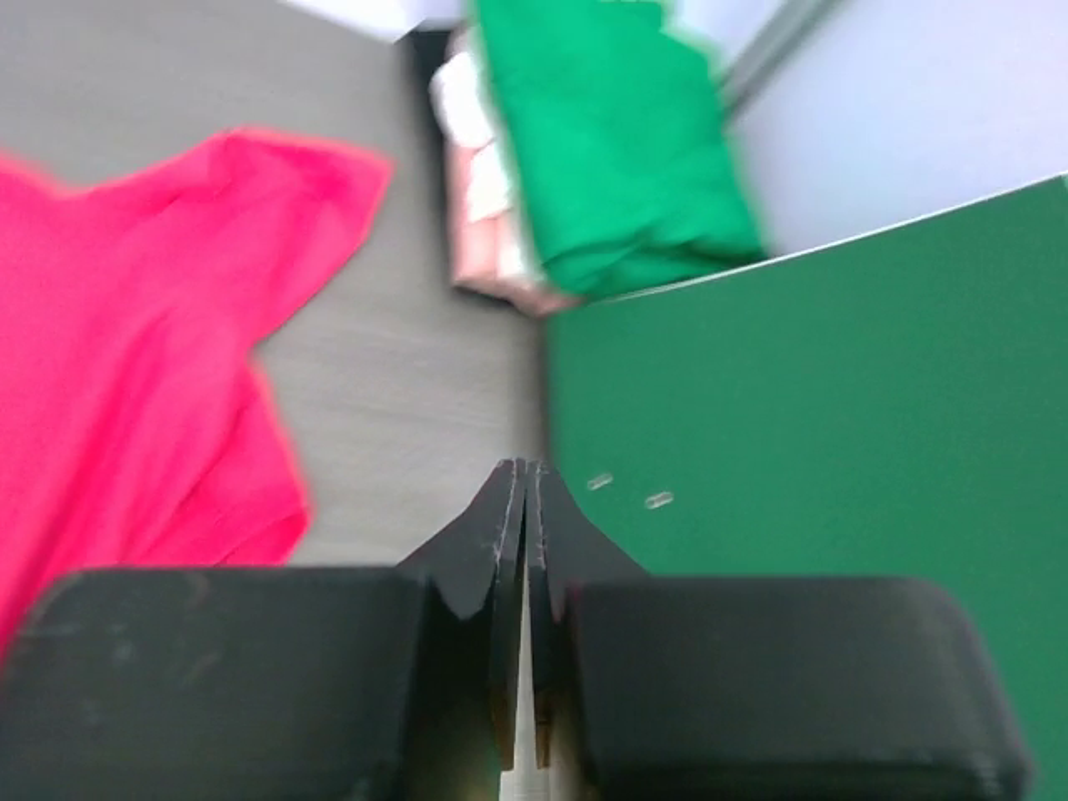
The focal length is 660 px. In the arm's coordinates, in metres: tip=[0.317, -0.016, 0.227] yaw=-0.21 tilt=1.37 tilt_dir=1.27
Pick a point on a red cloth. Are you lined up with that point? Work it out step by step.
Red cloth: pixel (146, 454)
Spot straight below the gripper: (358, 609)
Offset right in the picture ≈ -0.105 m
Offset up in the picture ≈ 0.061 m
Picture right, in the arm's axes = (cos(yaw), sin(yaw)) = (cos(-0.21), sin(-0.21)) = (0.978, -0.208)
Picture up, in the arm's axes = (-sin(yaw), cos(yaw)) = (0.208, 0.978)
Move = offset right × picture right + offset up × picture up = -0.105 × (0.978, -0.208) + 0.061 × (0.208, 0.978) = (-0.090, 0.081) m
New position = tip + move = (0.317, -0.016) + (-0.090, 0.081) = (0.227, 0.065) m
Distance to move = √((-0.090)² + 0.081²) = 0.121 m
Lined up (within 0.02 m)? 0.121 ≥ 0.02, so no
